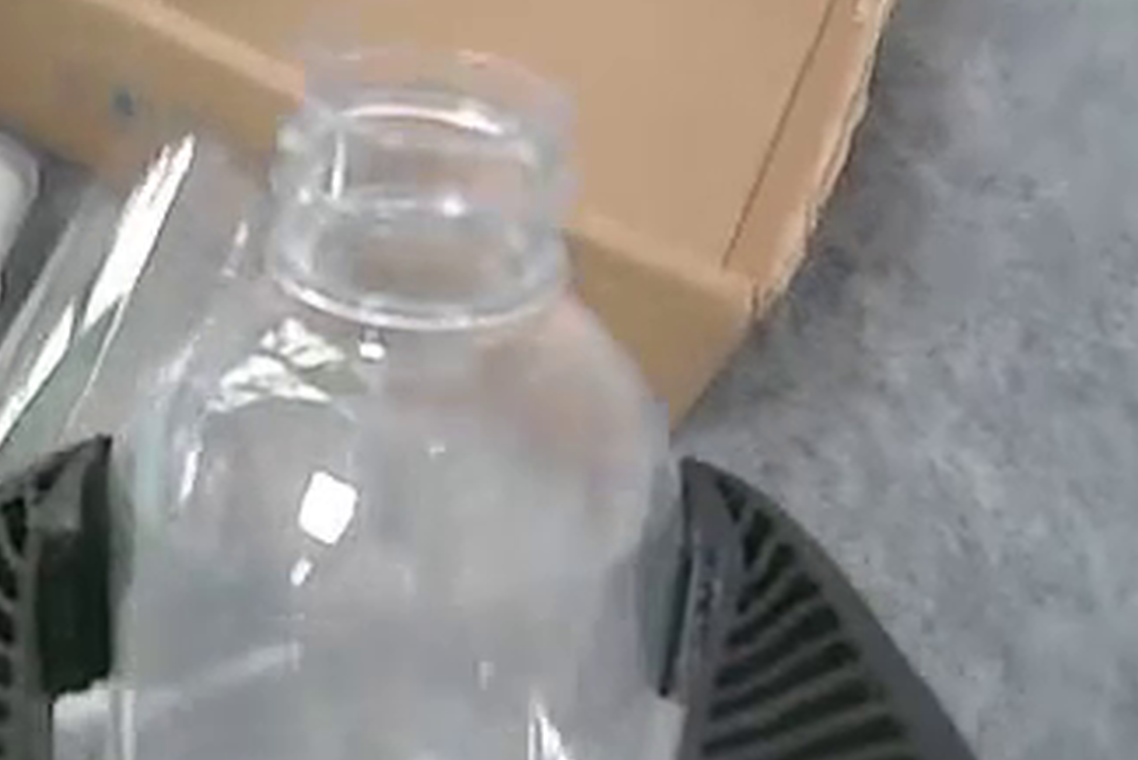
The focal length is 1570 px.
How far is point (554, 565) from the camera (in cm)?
12.1
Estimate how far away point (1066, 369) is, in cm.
30.4
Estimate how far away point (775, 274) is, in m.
0.252
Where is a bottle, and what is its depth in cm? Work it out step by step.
Location: (386, 719)
Edge pixels: (127, 560), (660, 560)
Apparent size = 660 - 127 = 533 px
True size ≈ 4.2 cm
Depth = focal length · true size / apparent size = 1570 · 4.2 / 533 = 12.4 cm
